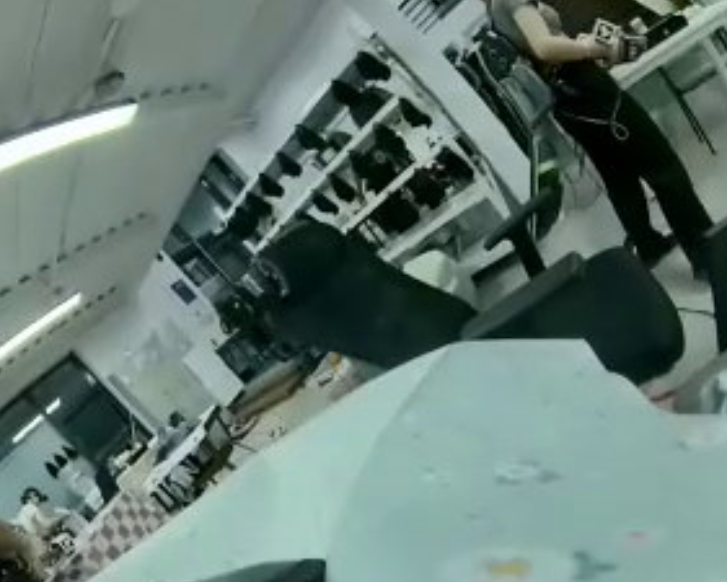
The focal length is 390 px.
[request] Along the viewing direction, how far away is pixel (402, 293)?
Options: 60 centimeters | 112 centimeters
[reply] 112 centimeters
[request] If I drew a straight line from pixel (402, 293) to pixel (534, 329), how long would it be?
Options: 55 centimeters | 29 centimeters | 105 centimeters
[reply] 55 centimeters
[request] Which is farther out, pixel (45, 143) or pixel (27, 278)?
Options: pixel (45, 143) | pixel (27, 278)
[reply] pixel (27, 278)
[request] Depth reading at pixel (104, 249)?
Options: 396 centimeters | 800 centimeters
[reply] 396 centimeters
